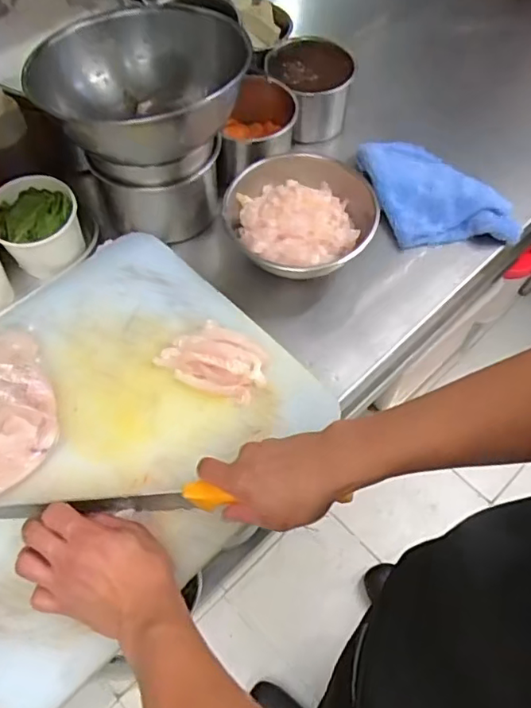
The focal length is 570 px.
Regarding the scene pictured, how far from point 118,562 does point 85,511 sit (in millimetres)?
64

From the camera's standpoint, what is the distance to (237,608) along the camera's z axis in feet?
3.875

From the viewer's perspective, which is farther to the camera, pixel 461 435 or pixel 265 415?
pixel 265 415

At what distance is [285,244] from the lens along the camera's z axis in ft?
2.018

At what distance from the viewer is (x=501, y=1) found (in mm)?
914

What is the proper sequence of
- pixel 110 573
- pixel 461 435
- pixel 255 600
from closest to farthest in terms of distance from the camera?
pixel 461 435 < pixel 110 573 < pixel 255 600

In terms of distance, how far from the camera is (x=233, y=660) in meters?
1.157

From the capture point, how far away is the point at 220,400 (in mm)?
571

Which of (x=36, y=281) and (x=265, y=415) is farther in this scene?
(x=36, y=281)

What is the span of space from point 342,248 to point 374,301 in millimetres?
83

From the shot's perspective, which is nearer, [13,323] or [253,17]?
[13,323]

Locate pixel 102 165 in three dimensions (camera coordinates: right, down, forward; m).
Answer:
(-0.175, -0.202, 0.610)

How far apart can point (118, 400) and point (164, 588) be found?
20.1 cm

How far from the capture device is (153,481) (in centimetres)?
53.6

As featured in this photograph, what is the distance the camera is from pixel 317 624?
1.193 m

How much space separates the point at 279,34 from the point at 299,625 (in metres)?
1.082

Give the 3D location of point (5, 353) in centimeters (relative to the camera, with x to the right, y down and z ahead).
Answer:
(-26.0, -0.1, 57.2)

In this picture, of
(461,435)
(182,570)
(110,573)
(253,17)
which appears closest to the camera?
(461,435)

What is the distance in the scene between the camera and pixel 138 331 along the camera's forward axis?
0.612 meters

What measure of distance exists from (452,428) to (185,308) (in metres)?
0.340

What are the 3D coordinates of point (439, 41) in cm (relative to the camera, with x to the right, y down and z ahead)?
(29.9, -53.9, 97.6)

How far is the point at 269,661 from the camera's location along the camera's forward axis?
115.9 cm

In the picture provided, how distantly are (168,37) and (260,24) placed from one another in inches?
8.33
